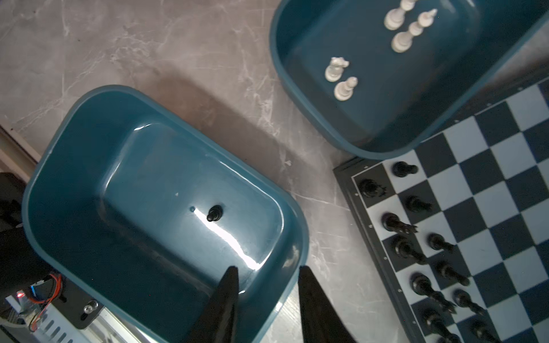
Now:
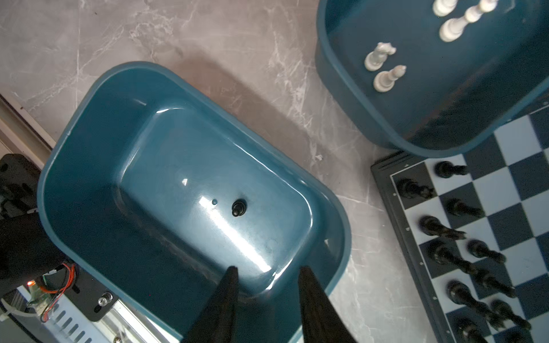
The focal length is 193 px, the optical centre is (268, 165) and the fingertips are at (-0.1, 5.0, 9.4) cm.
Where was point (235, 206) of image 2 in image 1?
[211, 212]
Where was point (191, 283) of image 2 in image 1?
[172, 288]
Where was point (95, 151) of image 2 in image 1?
[77, 167]
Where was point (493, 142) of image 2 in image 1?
[444, 142]
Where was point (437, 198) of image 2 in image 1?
[396, 196]
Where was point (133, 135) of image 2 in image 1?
[114, 150]
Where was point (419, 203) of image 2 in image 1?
[379, 202]
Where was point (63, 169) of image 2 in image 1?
[46, 185]
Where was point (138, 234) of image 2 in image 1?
[121, 243]
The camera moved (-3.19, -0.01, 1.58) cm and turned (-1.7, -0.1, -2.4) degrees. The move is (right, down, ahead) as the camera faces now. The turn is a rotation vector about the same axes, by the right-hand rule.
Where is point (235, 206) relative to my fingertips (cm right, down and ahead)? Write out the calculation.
In image 1: (211, 212)
Lens distortion: small
With the camera's turn undone = (211, 212) rotated by (1.7, 0.1, 2.4) degrees = (210, 204)
Disparity in x = 210 - 235 = -25 px
Pixels from centre = 210 - 268 = -58 px
Depth = (focal length * move right - pixels from centre * move ahead) / disparity = (193 * (-3.19) - (-58) * 1.58) / (-25) = (-615.67 - (-91.64)) / (-25) = -524.03 / (-25) = 21.0 cm
Right of the camera ≈ -3.5 cm
Down from the camera ≈ 4.2 cm
From the fingertips = (right, down, depth) - fingertips = (-3.5, 4.2, 21.0) - (-0.1, 5.0, 9.4) = (-3.4, -0.8, 11.6) cm
If I closed now, would that point be between the fingertips? no
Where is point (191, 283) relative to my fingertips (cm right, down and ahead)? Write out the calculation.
In image 1: (172, 288)
Lens distortion: small
With the camera's turn undone = (172, 288) rotated by (1.7, 0.1, 2.4) degrees = (169, 276)
Disparity in x = 169 - 191 = -22 px
Pixels from centre = 169 - 268 = -99 px
Depth = (focal length * move right - pixels from centre * move ahead) / disparity = (193 * (-3.19) - (-99) * 1.58) / (-22) = (-615.67 - (-156.42)) / (-22) = -459.25 / (-22) = 20.9 cm
Right of the camera ≈ -8.3 cm
Down from the camera ≈ 12.0 cm
From the fingertips = (right, down, depth) - fingertips = (-8.3, 12.0, 20.9) - (-0.1, 5.0, 9.4) = (-8.2, 7.0, 11.5) cm
If I closed now, would that point be between the fingertips? no
